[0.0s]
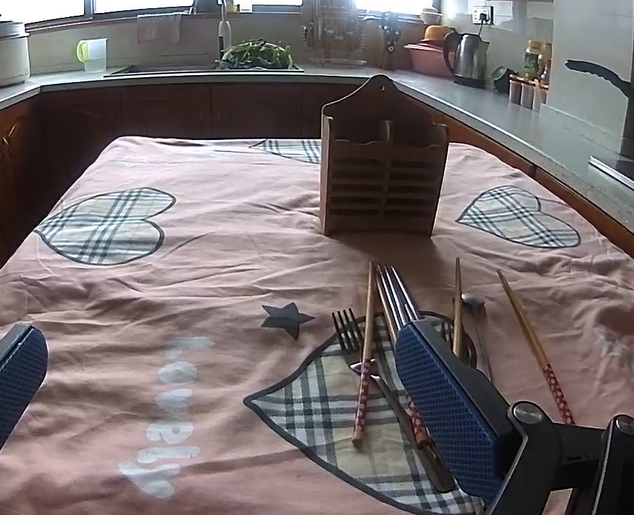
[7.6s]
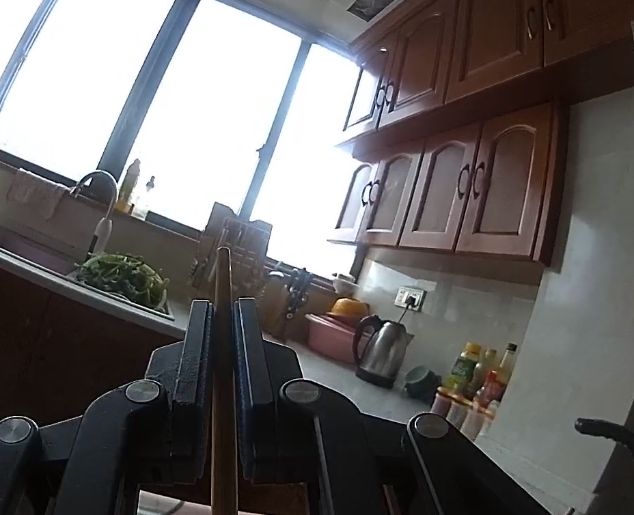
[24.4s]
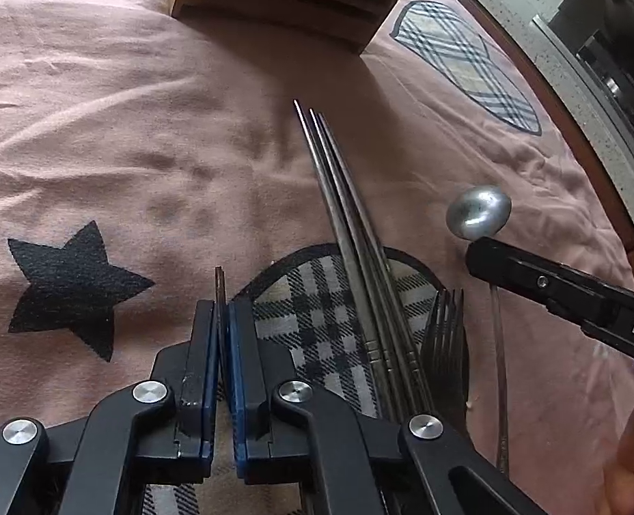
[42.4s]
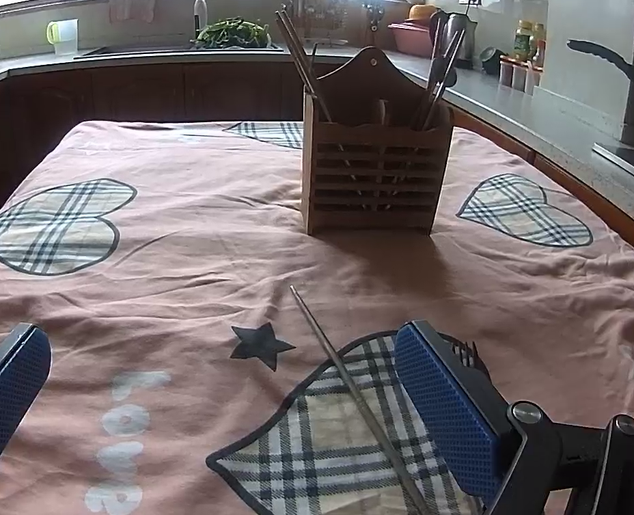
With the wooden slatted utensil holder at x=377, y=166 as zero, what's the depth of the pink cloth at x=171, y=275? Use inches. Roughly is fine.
-3 inches
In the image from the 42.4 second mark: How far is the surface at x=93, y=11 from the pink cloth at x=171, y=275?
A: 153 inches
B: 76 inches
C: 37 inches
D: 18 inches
B
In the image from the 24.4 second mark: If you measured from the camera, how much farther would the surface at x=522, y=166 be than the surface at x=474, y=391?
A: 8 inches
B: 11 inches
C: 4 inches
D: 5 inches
D
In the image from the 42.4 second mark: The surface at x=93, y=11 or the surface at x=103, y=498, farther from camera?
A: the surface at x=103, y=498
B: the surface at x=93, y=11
B
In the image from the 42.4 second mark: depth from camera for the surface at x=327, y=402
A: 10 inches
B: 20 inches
A
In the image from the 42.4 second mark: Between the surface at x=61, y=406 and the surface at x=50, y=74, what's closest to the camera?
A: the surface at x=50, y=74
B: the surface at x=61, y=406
B
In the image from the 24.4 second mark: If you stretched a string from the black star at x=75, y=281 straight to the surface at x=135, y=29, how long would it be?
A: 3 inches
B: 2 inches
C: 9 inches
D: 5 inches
D
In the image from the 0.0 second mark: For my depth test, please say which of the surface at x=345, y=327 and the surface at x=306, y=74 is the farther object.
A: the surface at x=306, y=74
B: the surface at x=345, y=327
A
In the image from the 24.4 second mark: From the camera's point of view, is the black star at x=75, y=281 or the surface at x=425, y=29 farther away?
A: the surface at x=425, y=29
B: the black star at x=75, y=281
A
